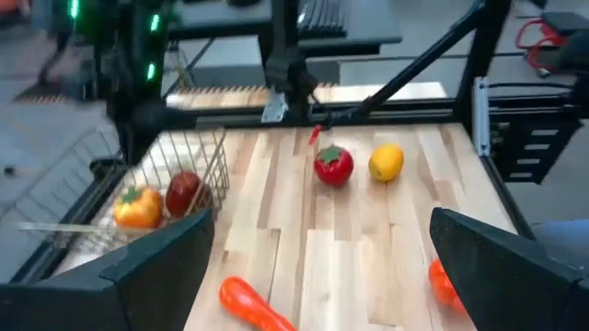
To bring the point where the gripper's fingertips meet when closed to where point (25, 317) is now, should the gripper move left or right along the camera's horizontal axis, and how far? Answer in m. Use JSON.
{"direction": "left", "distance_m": 0.048}

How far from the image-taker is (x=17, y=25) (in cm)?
489.4

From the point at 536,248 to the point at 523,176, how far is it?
2.658 ft

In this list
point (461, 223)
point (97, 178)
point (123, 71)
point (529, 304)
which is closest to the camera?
point (529, 304)

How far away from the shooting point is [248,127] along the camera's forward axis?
709 millimetres

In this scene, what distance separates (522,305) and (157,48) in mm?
417

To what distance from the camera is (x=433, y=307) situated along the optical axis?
0.38m

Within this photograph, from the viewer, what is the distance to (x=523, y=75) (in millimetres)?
2334

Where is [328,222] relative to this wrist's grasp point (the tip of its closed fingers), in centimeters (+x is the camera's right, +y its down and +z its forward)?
(4.1, 7.1, 38.4)

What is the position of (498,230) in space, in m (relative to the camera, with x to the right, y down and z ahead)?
(0.058, 0.018, 0.085)

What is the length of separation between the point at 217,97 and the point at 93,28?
0.50 m

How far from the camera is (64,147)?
2.27 meters

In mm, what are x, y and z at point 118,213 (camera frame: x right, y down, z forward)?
(-288, 73, 477)

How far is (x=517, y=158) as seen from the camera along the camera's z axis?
68.1cm

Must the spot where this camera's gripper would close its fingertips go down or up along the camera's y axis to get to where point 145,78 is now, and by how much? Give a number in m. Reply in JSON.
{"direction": "up", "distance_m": 0.131}

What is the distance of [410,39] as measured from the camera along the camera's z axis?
9.925 feet

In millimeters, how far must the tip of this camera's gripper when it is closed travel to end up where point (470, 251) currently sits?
47

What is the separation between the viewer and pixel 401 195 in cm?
52.0

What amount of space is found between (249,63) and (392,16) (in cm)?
218.7

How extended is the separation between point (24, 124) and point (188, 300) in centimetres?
348.0

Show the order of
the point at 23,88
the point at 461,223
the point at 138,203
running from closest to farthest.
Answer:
1. the point at 461,223
2. the point at 138,203
3. the point at 23,88

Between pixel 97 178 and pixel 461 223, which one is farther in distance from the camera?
pixel 97 178

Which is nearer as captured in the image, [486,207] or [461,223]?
[461,223]

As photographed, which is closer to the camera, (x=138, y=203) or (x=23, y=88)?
(x=138, y=203)

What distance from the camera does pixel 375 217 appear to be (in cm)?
49.2

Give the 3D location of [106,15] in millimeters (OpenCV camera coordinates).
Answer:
(-208, -167, 322)

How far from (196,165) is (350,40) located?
1.891 feet
